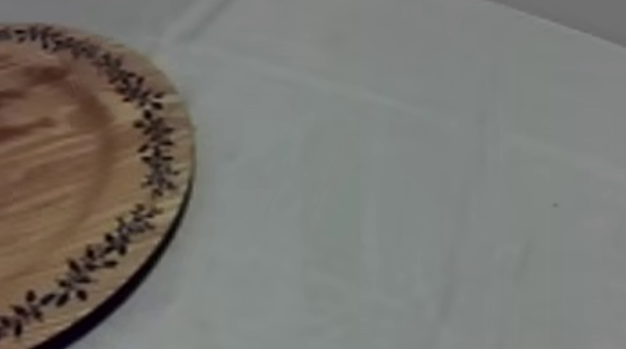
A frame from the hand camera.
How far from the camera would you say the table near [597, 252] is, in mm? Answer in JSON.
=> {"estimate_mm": 388}
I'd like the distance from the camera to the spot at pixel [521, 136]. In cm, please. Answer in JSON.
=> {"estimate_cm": 46.4}
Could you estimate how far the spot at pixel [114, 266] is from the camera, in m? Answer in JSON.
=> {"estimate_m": 0.323}
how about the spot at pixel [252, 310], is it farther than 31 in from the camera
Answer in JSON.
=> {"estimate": false}
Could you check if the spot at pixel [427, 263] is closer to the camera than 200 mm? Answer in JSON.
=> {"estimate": false}
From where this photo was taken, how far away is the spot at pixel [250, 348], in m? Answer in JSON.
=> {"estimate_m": 0.310}
